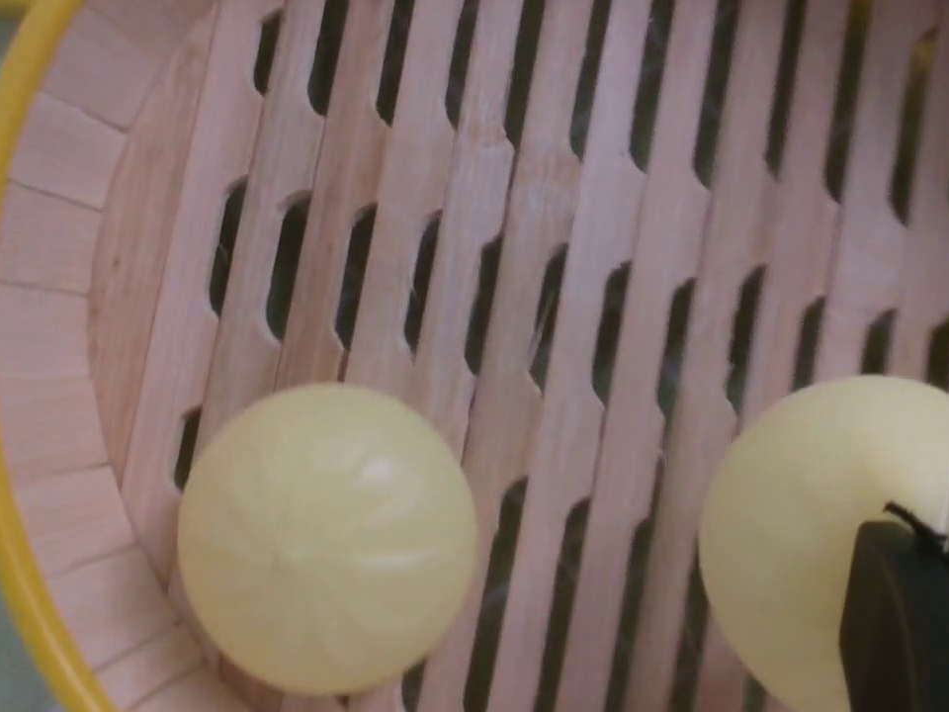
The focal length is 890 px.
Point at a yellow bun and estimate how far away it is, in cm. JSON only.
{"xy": [326, 505], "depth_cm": 15.0}
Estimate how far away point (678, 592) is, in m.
0.182
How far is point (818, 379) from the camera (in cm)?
18.5
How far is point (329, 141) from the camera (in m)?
0.193
